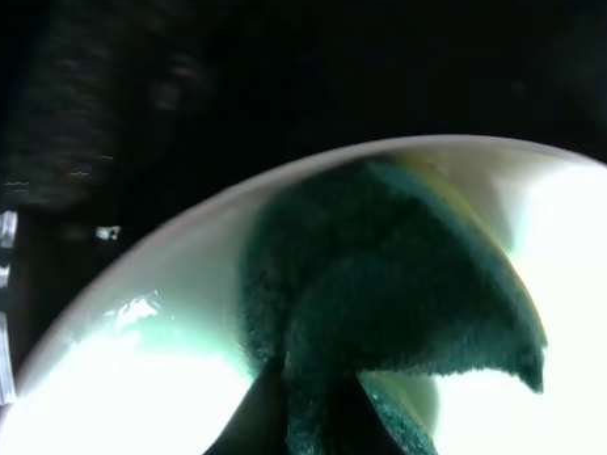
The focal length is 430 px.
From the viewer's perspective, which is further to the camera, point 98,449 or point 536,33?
point 98,449

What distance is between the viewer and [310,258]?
0.100 metres

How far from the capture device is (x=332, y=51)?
8.4 centimetres

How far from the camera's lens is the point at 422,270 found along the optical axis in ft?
0.338

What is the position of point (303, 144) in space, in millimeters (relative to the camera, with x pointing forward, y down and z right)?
(92, -18, 0)

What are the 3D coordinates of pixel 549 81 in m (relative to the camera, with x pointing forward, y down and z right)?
(0.093, -0.032, 0.054)

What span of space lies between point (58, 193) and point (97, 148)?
1.3 centimetres

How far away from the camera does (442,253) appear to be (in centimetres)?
10.3

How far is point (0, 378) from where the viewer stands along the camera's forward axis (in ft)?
0.317

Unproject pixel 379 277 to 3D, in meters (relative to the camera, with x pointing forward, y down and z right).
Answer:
(0.102, 0.012, 0.018)

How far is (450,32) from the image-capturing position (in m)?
0.086

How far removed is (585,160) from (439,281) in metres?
0.046

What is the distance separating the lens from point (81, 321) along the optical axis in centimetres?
10.1

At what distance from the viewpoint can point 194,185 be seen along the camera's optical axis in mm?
90

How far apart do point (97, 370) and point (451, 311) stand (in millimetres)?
90

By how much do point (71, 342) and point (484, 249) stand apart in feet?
0.334

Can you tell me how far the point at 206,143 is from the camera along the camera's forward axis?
0.285 feet

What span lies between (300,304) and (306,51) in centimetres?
5.5

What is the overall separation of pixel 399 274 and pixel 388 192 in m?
0.020

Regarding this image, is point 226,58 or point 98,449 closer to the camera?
point 226,58

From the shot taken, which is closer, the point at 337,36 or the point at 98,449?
the point at 337,36
